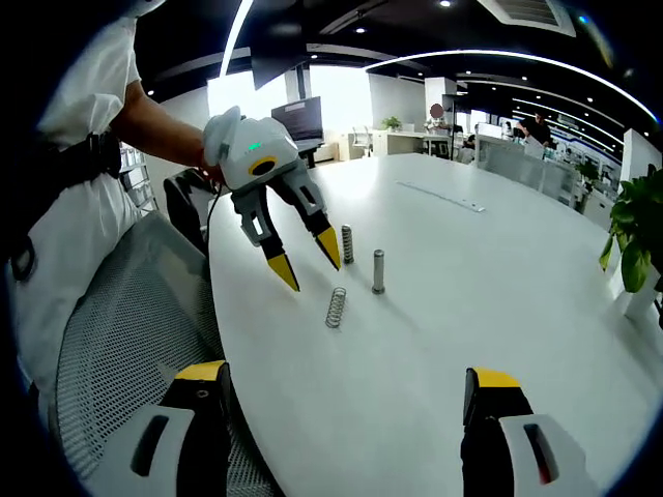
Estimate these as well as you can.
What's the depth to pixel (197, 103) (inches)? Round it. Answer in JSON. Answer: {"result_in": 100}
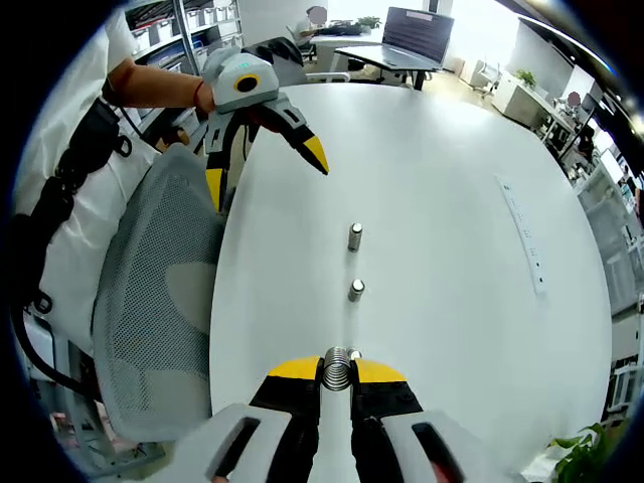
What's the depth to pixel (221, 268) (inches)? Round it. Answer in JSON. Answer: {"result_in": 12}
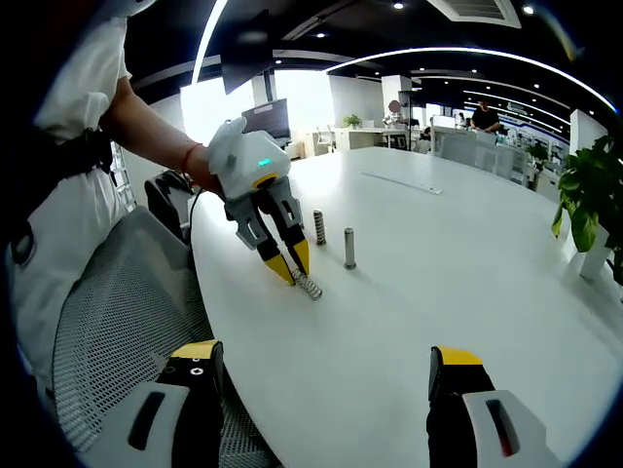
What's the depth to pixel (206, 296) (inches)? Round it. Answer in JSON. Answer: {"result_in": 10}
